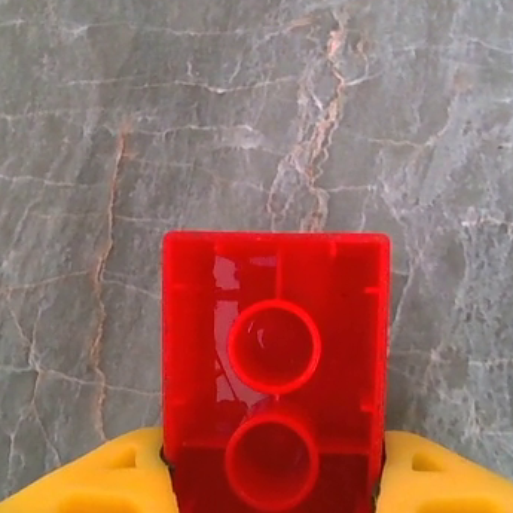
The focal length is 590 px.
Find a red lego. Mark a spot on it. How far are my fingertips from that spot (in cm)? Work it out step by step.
Where the fingertips would meet: at (276, 469), depth ≈ 9.4 cm
Red lego: at (274, 317), depth ≈ 7.8 cm
Forward = object depth − fingertip depth = 7.8 − 9.4 = -1.6 cm
Right of the fingertips ≈ -0.1 cm
Down from the fingertips ≈ -2.6 cm
Straight-line distance = √(forward² + right² + down²) = √((-1.6)² + (-0.1)² + (-2.6)²) = 3.1 cm
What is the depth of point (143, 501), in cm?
6.9
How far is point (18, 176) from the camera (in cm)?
11.5
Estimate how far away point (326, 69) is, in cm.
11.0
